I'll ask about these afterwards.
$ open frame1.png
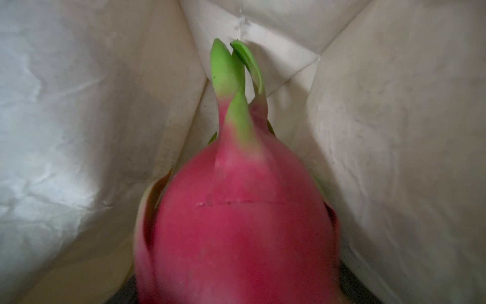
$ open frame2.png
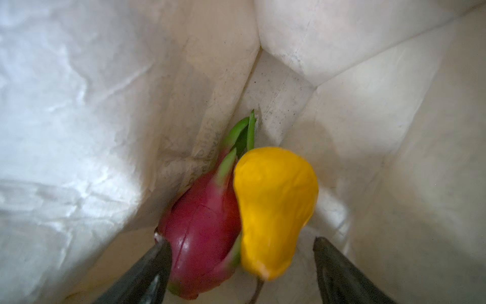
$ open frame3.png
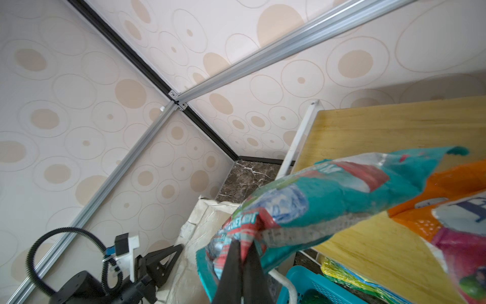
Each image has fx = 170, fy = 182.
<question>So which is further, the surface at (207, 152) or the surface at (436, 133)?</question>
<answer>surface at (207, 152)</answer>
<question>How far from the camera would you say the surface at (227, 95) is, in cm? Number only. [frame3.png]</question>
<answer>60.0</answer>
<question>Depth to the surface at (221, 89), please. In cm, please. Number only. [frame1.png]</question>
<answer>9.2</answer>
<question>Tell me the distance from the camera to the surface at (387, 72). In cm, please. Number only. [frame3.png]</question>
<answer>31.6</answer>
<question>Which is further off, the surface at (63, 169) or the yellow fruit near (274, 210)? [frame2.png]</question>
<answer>yellow fruit near (274, 210)</answer>
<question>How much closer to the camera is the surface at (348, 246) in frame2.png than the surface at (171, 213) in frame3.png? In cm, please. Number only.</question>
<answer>64.9</answer>
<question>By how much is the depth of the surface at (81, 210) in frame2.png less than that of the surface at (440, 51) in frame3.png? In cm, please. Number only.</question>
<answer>18.2</answer>
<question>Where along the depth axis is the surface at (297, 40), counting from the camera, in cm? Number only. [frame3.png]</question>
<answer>31.2</answer>
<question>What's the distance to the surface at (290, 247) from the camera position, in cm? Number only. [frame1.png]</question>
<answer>5.1</answer>
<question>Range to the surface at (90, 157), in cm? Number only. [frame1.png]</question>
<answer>7.6</answer>
